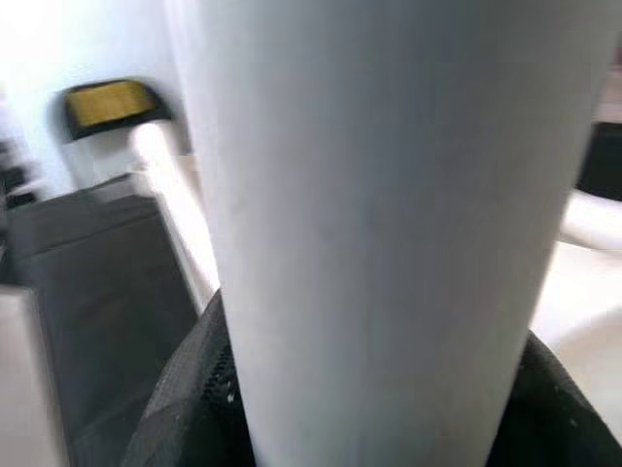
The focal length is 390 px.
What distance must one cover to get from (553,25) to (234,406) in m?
0.065

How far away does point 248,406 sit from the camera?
0.201 feet

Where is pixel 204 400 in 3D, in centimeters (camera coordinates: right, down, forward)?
(-1.7, 2.6, 6.0)

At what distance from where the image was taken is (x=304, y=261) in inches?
1.99

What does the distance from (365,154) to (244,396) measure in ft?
0.138

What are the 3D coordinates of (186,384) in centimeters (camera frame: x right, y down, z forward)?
(-2.0, 2.4, 6.2)

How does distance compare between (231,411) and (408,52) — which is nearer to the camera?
(408,52)

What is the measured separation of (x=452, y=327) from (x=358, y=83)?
0.035 m

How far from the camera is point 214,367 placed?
0.208 feet

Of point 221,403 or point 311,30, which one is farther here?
point 221,403

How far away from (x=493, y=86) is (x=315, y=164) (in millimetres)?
21

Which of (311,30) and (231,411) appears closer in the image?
(311,30)

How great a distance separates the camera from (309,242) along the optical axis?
0.049m

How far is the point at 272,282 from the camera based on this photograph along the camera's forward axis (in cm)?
5.4

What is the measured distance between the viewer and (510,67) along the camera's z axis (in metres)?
0.041

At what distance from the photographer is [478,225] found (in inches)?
1.88

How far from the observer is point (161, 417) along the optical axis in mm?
59

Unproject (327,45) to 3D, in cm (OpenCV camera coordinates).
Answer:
(0.1, -1.9, 4.0)

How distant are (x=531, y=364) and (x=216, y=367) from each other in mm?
53

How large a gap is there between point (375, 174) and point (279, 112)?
1.3cm

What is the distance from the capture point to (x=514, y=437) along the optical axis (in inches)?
2.48
